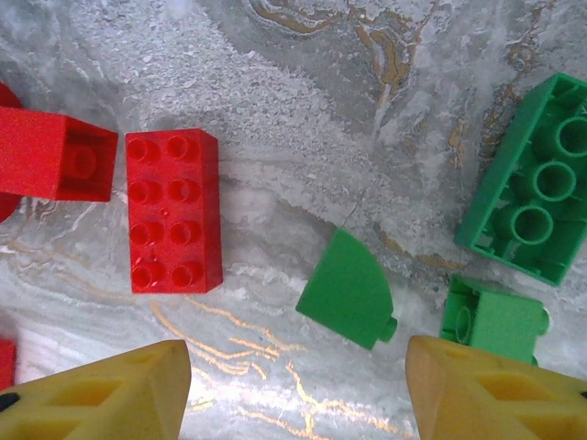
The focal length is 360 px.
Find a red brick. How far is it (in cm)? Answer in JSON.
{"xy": [172, 211], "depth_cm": 13.8}
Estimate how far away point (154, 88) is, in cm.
15.8
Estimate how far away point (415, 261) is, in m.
0.14
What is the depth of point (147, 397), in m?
0.07
